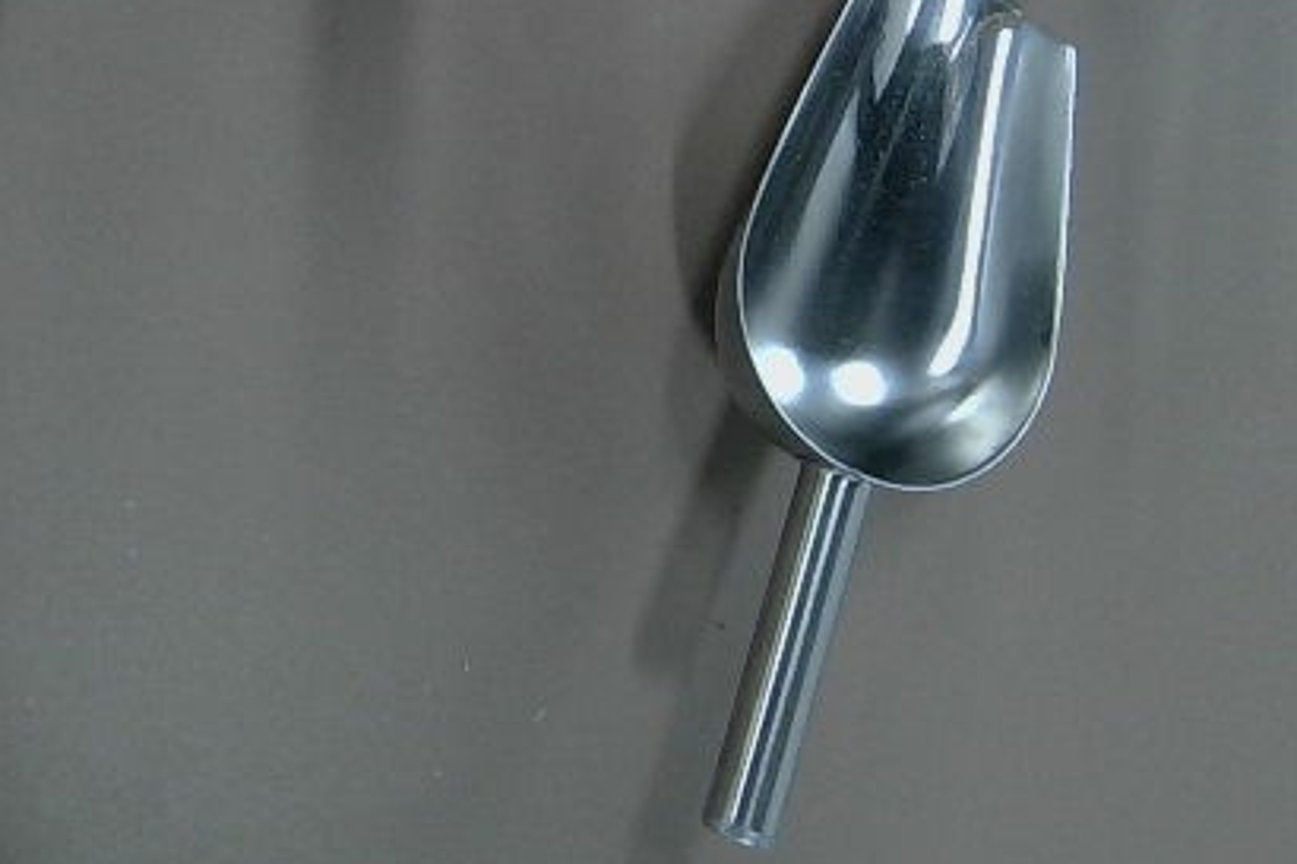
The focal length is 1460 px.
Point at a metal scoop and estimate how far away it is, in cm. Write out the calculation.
Location: (893, 283)
Edge pixels: (719, 352), (981, 469)
Apparent span = √((981 − 719)² + (469 − 352)²) = 287 px
Physical span ≈ 7.7 cm
Depth = focal length × physical span / apparent span = 1460 × 7.7 / 287 = 39.2 cm
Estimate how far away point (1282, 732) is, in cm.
47.1
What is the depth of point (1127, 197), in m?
0.440
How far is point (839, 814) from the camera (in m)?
0.429
